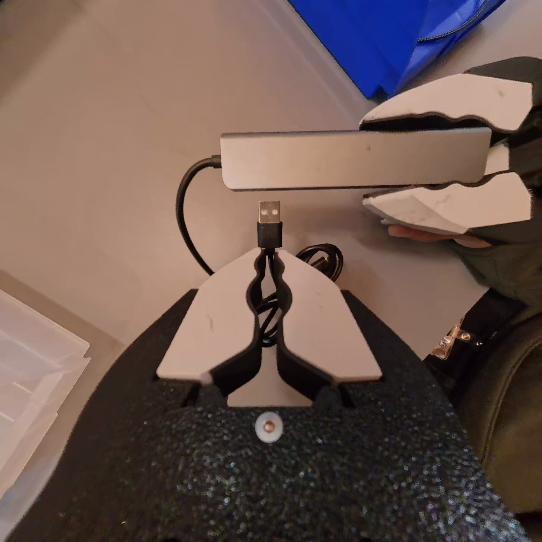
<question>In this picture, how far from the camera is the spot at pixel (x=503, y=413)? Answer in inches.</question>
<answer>8.3 inches</answer>
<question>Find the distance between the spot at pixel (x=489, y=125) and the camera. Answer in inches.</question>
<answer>4.6 inches</answer>
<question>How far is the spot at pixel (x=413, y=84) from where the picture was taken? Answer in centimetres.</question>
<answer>23.9 centimetres</answer>
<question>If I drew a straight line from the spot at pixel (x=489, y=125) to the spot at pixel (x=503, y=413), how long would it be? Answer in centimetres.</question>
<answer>24.7 centimetres</answer>
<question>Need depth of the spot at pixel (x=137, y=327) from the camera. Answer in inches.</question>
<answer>9.4 inches</answer>
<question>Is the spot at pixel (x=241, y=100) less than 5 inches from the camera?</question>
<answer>nope</answer>
